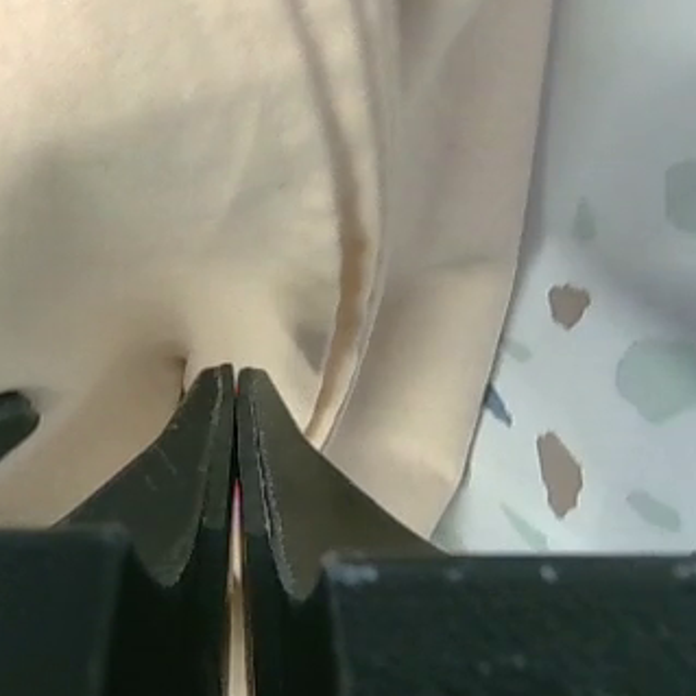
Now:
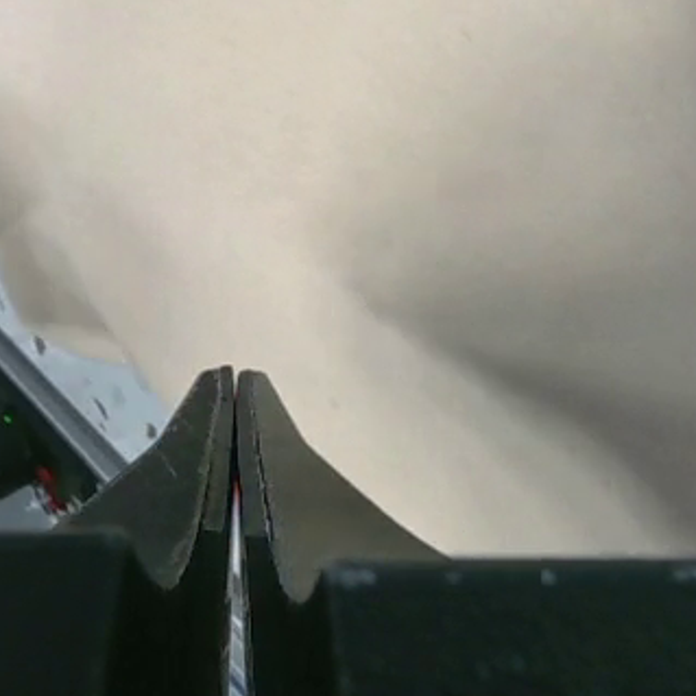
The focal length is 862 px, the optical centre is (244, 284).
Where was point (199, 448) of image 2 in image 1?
on the gripper
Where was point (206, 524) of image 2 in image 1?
on the gripper
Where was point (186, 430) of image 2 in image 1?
on the gripper
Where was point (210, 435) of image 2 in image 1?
on the gripper
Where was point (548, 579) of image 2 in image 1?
on the gripper
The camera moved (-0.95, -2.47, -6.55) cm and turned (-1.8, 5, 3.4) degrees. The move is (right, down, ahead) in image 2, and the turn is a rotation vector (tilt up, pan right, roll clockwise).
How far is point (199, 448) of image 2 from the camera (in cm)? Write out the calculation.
In image 1: it moves with the camera, so can't triangulate
Estimated depth ≈ 10.3 cm
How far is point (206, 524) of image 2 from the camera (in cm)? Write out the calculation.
In image 1: it moves with the camera, so can't triangulate
Estimated depth ≈ 8.2 cm
